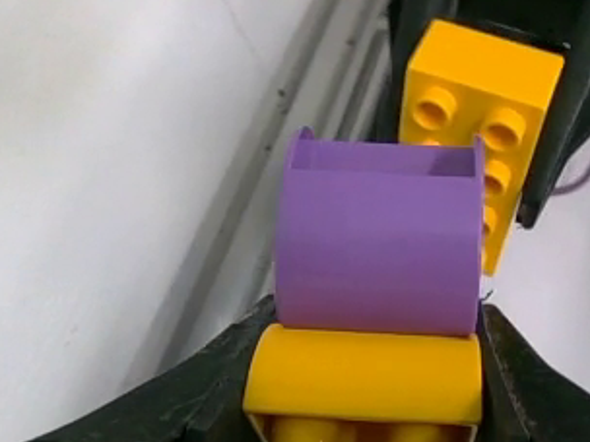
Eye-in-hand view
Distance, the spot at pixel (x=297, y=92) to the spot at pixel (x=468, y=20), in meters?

I'd say 0.306 meters.

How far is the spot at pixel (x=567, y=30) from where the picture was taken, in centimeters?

The depth is 22.4 centimeters.

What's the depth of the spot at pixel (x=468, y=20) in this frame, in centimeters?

The depth is 23.5 centimeters.

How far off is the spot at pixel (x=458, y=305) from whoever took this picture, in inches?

About 4.4 inches.

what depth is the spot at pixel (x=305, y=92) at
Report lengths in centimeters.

That's 53.9 centimeters.

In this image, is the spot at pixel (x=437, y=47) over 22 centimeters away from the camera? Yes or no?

no

